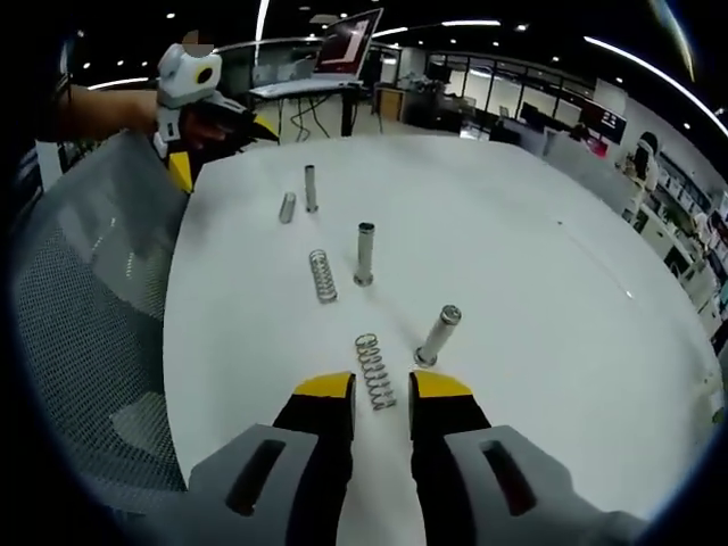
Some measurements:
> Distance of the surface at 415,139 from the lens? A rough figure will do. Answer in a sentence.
The distance between the lens and the surface at 415,139 is 62 centimetres.
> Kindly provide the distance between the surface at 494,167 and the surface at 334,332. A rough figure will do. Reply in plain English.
Straight-line distance, the surface at 494,167 to the surface at 334,332: 58 centimetres.
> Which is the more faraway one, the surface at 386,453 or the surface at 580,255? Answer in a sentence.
Of the surface at 386,453 and the surface at 580,255, the more remote from the camera is the surface at 580,255.
